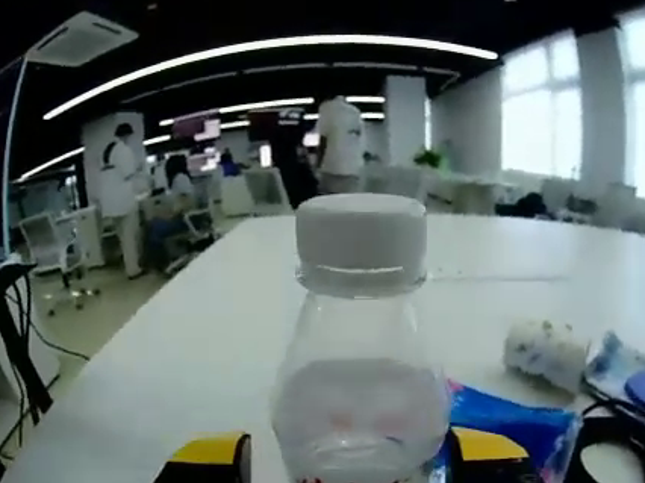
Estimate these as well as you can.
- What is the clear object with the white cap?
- A plastic bottle.
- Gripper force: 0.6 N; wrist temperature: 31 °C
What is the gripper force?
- 0.6 N
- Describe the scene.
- A clear plastic bottle with a white cap stands between the yellow and black gripper tips, above a white table. A blue packet and a few other small items lie on the right. Behind is an office with people, chairs, desks, bright windows and long ceiling lights.
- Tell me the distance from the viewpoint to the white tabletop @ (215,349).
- 12.8 inches.
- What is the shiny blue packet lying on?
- The shiny blue packet is lying on the white table.
